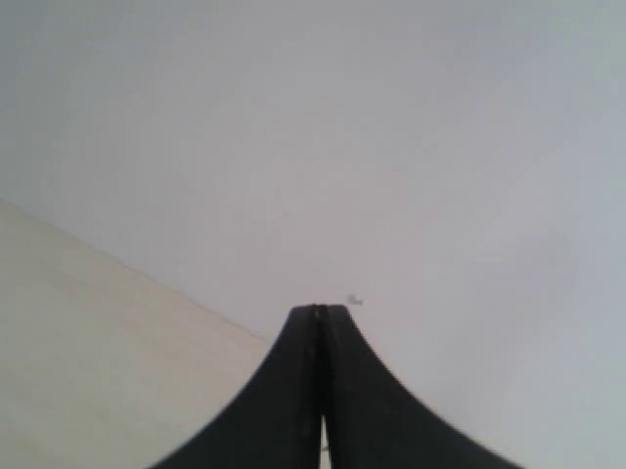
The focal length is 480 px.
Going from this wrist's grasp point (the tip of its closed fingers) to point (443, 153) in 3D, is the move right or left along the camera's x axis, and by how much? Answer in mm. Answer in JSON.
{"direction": "right", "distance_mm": 172}

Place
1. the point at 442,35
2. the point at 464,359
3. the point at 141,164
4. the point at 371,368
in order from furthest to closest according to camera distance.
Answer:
the point at 464,359
the point at 141,164
the point at 442,35
the point at 371,368

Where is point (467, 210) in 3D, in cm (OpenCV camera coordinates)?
(21.2, -0.3, 65.5)

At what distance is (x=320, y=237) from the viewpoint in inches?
26.13

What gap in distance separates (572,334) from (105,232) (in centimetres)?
67.5

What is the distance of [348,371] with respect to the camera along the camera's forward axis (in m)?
0.084

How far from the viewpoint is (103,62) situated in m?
0.609

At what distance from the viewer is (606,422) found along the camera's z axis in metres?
0.731

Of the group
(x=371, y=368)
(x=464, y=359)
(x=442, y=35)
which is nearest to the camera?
(x=371, y=368)

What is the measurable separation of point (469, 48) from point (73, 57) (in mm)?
493

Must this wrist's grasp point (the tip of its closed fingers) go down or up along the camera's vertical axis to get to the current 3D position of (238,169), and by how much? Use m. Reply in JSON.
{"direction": "up", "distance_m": 0.089}

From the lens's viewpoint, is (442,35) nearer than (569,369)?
Yes

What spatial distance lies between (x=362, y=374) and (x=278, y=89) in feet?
1.851

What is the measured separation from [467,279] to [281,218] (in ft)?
0.903

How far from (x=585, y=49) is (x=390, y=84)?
0.790 feet

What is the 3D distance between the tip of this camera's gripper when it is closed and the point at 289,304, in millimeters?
578

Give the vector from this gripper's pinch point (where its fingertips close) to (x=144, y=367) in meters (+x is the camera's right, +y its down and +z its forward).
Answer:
(-0.179, 0.134, 0.397)

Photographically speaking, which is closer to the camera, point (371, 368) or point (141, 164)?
point (371, 368)

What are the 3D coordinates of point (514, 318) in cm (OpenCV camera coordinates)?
(29.1, 15.1, 69.3)

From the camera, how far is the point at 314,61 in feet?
1.981

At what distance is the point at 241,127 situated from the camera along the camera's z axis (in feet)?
2.059

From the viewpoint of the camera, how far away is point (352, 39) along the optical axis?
597 mm

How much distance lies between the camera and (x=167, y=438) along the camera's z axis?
1.462 ft

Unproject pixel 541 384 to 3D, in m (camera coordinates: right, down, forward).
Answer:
(0.340, 0.254, 0.718)

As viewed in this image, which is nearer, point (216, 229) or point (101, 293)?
point (101, 293)

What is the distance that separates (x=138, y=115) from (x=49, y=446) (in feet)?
1.307

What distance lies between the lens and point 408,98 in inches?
24.25
